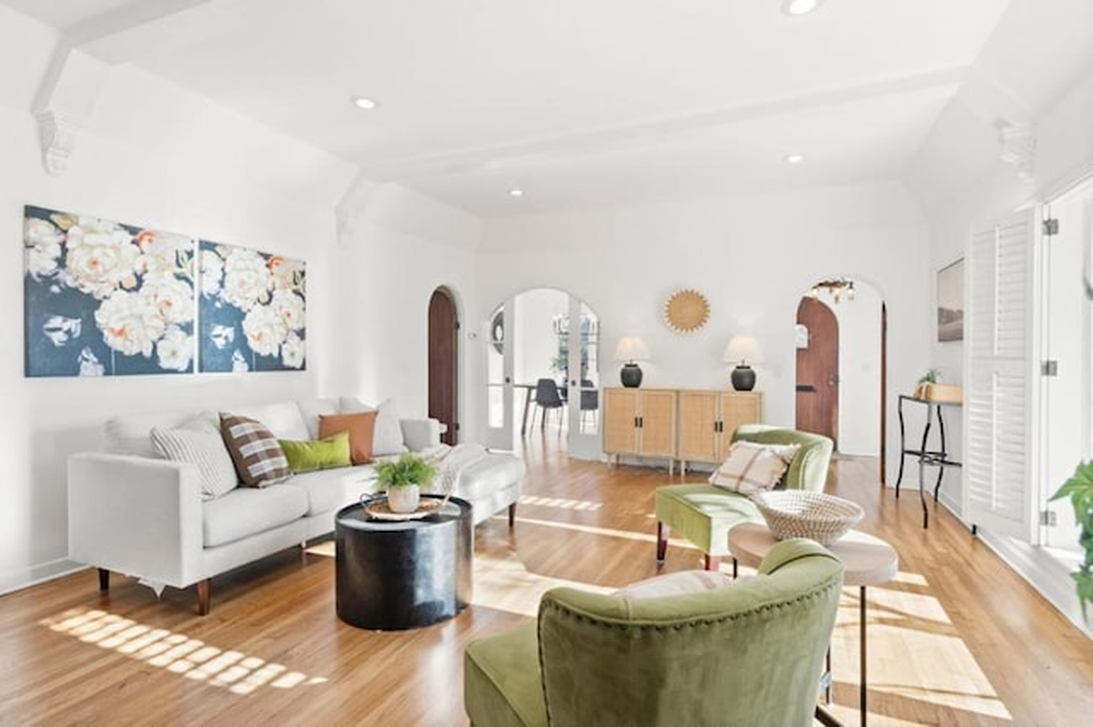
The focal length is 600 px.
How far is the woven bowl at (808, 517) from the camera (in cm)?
192.1
